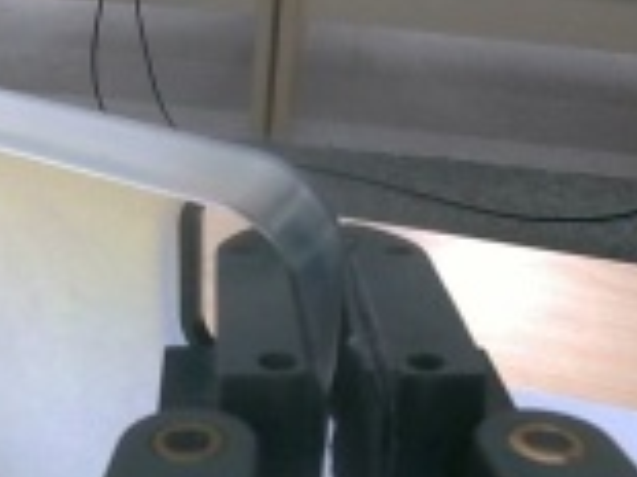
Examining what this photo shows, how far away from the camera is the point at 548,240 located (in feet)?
4.90

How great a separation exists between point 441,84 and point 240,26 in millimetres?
442

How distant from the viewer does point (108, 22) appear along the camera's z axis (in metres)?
1.57

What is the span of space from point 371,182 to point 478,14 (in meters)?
0.33

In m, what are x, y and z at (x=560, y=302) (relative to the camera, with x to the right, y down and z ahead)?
(0.096, 0.025, 0.367)

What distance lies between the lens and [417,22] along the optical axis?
1425 mm

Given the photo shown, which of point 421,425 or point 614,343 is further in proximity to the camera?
point 614,343

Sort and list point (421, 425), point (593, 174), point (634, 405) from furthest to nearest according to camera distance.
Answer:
point (593, 174) > point (634, 405) > point (421, 425)

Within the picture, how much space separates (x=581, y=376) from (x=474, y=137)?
1.37m

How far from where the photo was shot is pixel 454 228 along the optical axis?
1.50 m

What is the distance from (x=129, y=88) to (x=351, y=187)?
473 mm

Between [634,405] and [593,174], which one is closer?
[634,405]

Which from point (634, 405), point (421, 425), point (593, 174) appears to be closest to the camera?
point (421, 425)

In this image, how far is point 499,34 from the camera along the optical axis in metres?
1.43

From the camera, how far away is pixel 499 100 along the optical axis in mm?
1768

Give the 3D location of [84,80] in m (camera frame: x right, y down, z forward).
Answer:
(-0.460, -0.310, 1.719)

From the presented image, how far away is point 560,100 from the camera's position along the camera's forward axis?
1.78 meters

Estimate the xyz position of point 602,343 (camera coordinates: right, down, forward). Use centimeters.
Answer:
(10.7, 4.0, 35.2)

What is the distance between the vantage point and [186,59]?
161.7cm

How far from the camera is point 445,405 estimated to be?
0.241 feet

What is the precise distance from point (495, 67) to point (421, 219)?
1.644 feet

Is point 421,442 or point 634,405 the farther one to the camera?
point 634,405

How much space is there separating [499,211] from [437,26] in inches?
12.93
